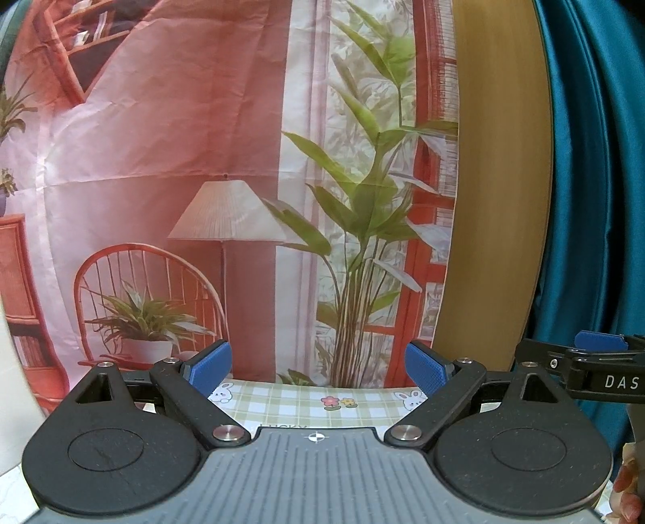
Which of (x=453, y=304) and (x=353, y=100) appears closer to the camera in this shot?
(x=353, y=100)

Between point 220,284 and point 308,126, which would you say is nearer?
point 308,126

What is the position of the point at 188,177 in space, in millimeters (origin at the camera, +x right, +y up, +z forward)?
(-251, 182, 537)

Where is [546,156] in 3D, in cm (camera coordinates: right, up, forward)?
(62.1, 30.7, 58.8)

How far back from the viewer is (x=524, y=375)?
76 millimetres

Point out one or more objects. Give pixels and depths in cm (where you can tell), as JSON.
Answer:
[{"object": "teal curtain", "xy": [596, 181]}, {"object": "tan wooden panel", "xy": [496, 201], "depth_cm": 64.7}, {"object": "printed backdrop", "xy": [161, 161], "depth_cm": 51.7}, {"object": "green checked tablecloth", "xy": [298, 403], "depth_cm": 62.7}]

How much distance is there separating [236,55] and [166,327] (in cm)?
62.7

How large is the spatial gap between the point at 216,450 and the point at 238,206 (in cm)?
55.8

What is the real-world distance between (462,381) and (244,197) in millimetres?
549

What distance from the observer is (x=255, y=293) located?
2.108 feet

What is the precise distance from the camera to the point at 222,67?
0.478 m

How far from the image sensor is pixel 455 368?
0.094 m

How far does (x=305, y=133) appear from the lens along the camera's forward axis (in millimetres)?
542

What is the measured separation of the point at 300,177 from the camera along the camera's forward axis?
1.864 ft

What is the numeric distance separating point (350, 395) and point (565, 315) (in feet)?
2.006

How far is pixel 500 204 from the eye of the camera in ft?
2.124

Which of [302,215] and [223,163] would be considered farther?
[302,215]

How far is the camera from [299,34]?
0.475m
